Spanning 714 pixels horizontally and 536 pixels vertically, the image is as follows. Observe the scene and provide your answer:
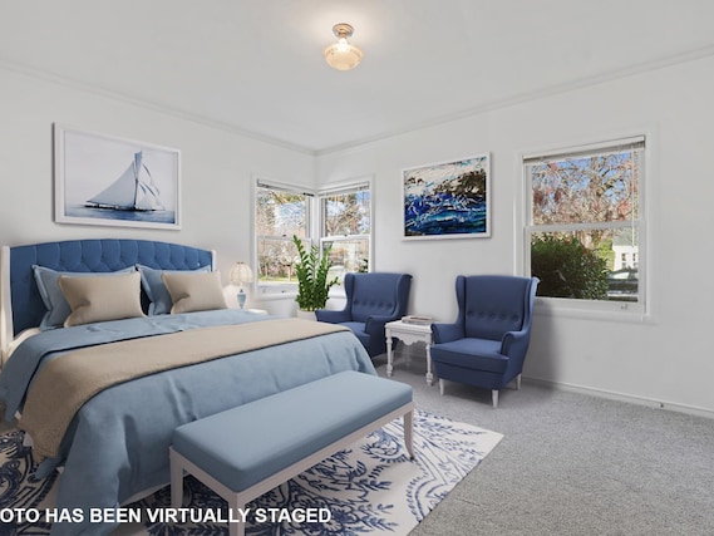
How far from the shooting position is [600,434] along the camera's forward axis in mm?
2684

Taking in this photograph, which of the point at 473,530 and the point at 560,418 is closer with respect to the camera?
the point at 473,530

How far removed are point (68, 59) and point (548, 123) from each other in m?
4.06

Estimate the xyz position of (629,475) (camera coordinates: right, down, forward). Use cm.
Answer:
(151, 115, 218)

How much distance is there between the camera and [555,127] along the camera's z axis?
3614 mm

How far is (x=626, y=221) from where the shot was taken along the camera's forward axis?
3353mm

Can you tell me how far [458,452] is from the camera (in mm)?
2456

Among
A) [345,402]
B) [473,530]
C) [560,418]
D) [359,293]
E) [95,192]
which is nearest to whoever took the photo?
[473,530]

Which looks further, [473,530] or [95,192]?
[95,192]

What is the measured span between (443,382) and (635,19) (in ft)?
9.82

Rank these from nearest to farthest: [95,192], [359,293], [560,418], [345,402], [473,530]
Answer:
[473,530], [345,402], [560,418], [95,192], [359,293]

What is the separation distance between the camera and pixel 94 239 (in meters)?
3.58

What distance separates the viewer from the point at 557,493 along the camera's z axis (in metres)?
2.02

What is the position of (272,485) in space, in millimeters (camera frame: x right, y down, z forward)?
(-339, 877, 1606)

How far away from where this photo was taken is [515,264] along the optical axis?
3.87 meters

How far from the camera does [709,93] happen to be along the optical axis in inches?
114

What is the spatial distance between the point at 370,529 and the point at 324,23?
2.90 meters

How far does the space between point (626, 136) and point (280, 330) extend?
10.5 ft

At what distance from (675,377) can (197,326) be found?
12.1ft

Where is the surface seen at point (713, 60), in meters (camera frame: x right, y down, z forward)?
(2.62, -1.52, 2.89)

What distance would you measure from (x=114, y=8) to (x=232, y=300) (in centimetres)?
287

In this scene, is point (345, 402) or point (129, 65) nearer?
point (345, 402)

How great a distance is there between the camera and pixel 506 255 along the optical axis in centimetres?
392
